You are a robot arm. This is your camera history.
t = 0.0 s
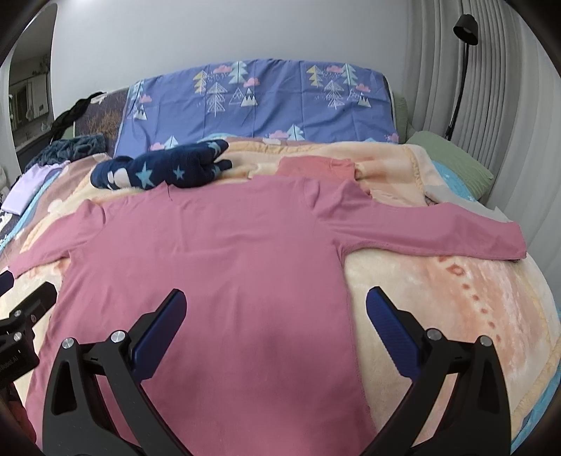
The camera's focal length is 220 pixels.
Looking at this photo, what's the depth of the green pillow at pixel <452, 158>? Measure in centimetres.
roughly 67.2 cm
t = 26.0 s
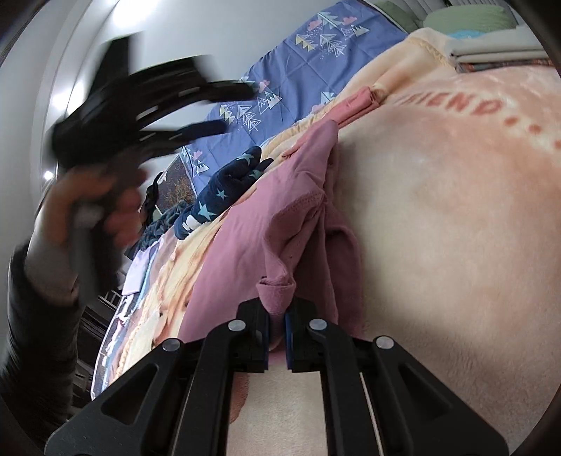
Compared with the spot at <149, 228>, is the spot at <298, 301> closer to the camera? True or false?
true
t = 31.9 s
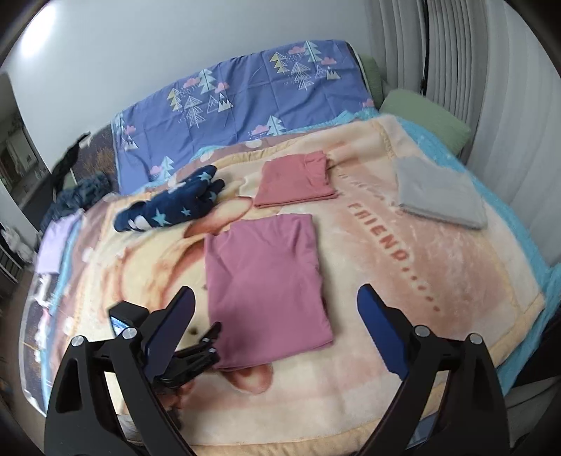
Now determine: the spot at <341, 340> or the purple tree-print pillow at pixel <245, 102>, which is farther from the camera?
the purple tree-print pillow at pixel <245, 102>
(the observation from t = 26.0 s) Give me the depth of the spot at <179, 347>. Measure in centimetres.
roughly 6.3 cm
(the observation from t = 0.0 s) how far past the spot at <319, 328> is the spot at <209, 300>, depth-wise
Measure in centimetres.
roughly 2.8 cm
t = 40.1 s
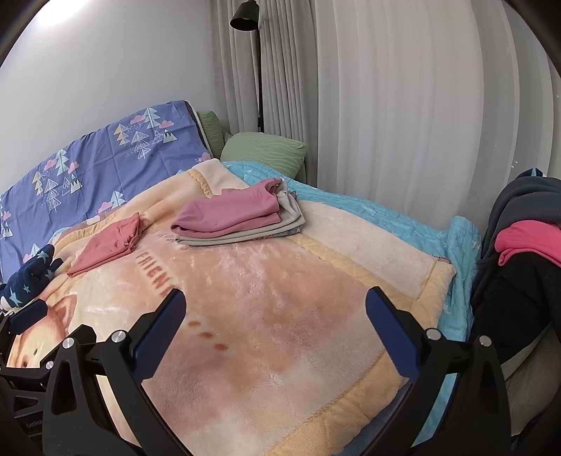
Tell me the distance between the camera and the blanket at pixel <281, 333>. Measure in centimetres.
roughly 21.4 cm
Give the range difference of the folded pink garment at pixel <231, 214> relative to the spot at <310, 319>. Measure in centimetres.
roughly 13.3 cm
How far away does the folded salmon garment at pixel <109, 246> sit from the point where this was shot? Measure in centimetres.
roughly 40.9 cm
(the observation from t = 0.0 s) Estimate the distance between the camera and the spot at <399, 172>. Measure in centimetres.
roughly 56.0 cm
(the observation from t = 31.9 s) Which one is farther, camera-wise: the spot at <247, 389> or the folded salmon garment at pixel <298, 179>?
the folded salmon garment at pixel <298, 179>
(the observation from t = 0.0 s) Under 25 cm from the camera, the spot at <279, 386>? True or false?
true
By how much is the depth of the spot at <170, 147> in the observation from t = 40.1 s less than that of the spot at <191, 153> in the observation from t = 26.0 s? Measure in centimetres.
25.8 cm
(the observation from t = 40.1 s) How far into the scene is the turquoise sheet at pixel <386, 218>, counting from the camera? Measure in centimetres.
roughly 47.6 cm
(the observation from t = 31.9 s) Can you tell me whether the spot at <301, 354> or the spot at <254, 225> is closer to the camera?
the spot at <301, 354>
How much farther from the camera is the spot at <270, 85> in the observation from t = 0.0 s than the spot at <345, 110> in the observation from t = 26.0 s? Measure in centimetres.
47.9 cm
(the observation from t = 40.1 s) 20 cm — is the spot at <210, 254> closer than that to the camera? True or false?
false
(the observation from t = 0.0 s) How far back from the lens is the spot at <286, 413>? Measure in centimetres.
roughly 12.1 cm
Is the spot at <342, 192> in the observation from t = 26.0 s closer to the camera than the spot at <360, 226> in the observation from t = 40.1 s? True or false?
true
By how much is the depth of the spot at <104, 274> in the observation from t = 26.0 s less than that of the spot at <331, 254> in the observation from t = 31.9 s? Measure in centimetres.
25.9 cm
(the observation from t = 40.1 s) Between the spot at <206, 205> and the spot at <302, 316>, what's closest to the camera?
the spot at <302, 316>
